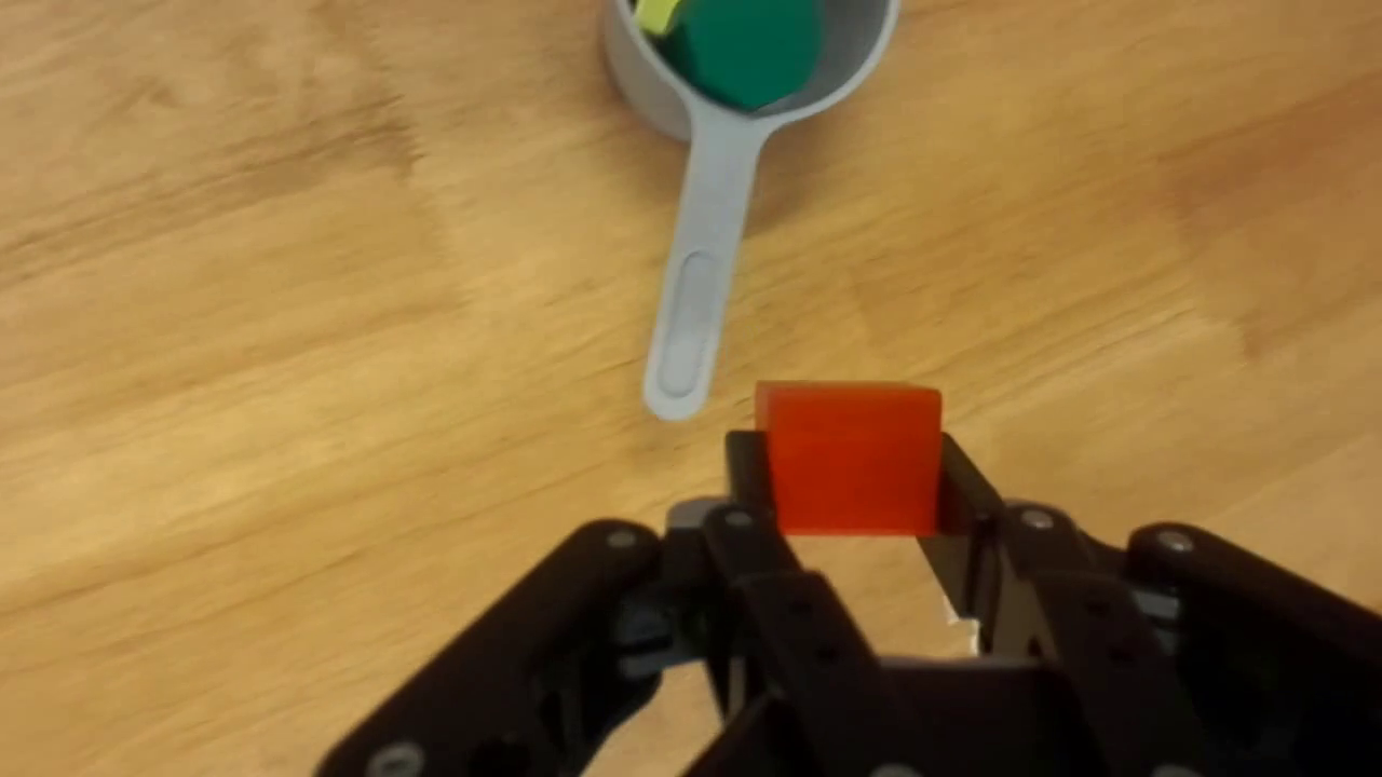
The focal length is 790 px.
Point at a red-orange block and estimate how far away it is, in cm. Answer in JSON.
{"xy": [856, 461], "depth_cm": 15.7}
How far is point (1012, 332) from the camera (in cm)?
31.4
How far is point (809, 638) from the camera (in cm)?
9.1
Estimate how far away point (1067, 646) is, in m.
0.090
